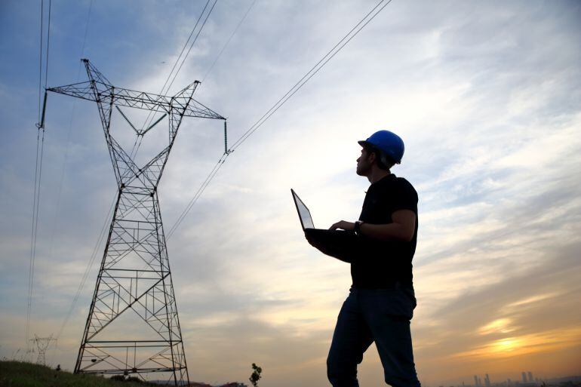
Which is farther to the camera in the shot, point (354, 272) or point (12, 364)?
point (12, 364)

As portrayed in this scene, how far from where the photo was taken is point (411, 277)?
3.20 m

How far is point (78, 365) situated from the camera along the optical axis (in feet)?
61.1

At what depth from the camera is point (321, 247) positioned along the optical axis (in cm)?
313

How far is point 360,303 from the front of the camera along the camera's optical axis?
128 inches

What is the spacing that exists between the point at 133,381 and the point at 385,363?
51.2ft

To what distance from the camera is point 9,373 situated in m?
9.45

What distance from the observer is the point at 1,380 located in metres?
7.33

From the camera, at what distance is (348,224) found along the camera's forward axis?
125 inches

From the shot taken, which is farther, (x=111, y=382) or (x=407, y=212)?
(x=111, y=382)

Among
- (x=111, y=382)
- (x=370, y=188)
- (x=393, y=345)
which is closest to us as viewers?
(x=393, y=345)

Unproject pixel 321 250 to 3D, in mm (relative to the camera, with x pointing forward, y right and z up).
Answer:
(3158, 217, -403)

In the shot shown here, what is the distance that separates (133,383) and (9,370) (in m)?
4.27

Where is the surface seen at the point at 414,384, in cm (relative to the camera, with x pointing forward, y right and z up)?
(285, 80, -122)

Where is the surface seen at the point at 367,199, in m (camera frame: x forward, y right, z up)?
(3.49, 0.61, -0.05)

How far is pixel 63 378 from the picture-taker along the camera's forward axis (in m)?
10.3

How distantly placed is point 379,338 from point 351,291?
490 mm

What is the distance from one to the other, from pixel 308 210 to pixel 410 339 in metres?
1.34

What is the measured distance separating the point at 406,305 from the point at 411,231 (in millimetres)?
508

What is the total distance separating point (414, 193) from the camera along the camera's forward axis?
3.24 m

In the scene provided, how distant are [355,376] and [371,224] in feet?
3.99

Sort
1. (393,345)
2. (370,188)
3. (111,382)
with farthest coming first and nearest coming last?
(111,382)
(370,188)
(393,345)

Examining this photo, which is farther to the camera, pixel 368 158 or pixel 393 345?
pixel 368 158
